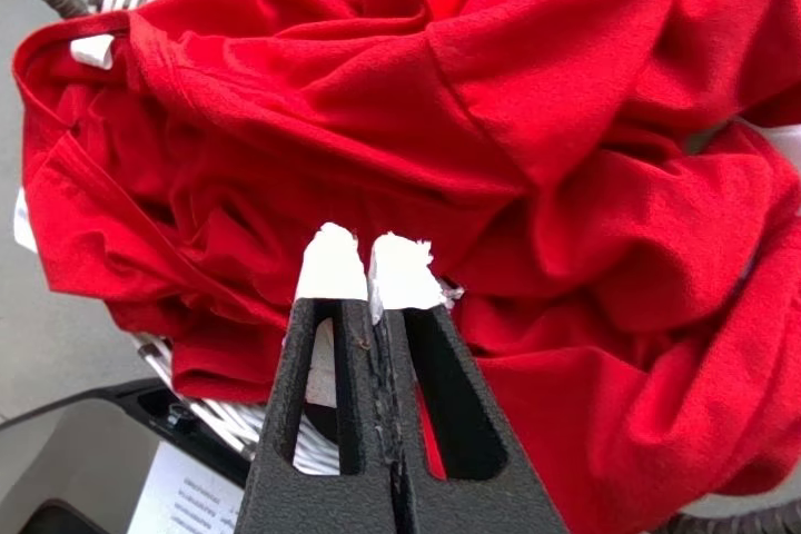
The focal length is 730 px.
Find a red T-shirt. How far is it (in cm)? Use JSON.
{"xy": [477, 125], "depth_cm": 19.8}
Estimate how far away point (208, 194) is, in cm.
27.5
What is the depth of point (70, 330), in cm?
88.0
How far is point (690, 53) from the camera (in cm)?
20.0
